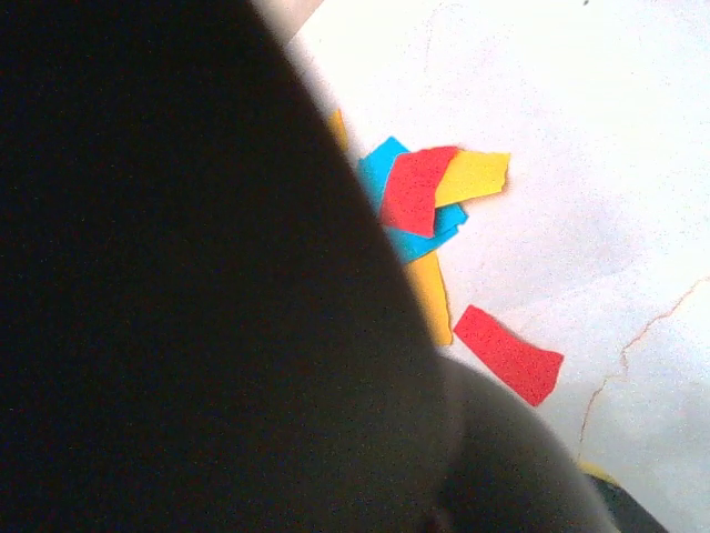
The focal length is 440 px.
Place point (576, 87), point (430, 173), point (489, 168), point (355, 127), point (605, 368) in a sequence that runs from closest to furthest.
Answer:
point (605, 368)
point (576, 87)
point (489, 168)
point (430, 173)
point (355, 127)

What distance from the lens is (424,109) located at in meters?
0.333

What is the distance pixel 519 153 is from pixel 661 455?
0.568 ft

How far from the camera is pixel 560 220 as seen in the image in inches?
9.45

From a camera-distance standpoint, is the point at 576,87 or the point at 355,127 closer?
the point at 576,87

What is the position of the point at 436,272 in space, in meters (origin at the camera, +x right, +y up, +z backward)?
(0.057, -0.004, -0.297)

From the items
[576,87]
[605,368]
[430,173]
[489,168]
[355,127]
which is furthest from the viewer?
[355,127]

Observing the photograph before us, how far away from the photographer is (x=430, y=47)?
0.338 meters

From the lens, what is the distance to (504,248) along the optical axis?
0.263 m

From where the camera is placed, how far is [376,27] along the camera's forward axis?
394 millimetres

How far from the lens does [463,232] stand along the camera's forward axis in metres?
0.287

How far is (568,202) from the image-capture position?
0.239m

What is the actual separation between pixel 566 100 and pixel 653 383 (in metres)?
0.158

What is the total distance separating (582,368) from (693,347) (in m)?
0.048

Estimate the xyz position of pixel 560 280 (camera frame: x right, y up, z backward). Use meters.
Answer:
(0.112, -0.007, -0.235)

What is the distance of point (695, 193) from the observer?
0.644 ft

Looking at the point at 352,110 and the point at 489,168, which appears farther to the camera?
the point at 352,110

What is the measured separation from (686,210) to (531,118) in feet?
0.335

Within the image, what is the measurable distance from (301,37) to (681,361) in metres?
0.477

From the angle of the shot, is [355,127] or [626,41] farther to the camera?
[355,127]

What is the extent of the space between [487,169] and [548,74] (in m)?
0.064

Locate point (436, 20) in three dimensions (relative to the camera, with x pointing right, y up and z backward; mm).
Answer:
(65, 192, -339)

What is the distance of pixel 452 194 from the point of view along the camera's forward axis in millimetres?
288
